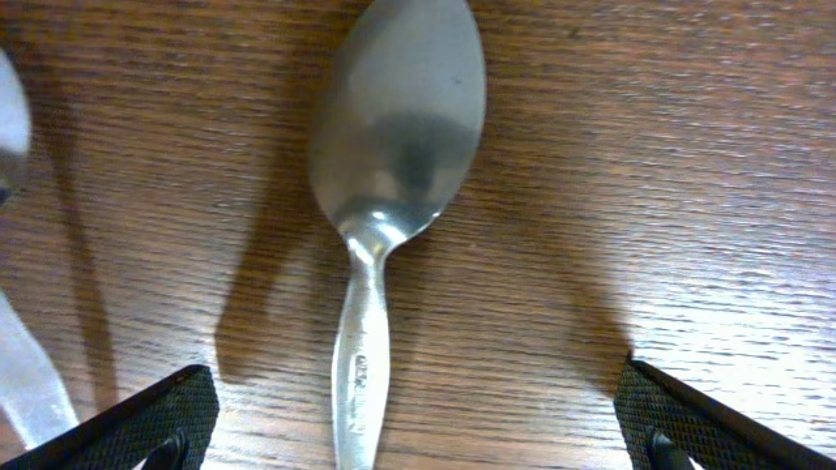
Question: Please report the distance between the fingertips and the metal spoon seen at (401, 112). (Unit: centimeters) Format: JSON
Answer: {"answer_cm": 5.9}

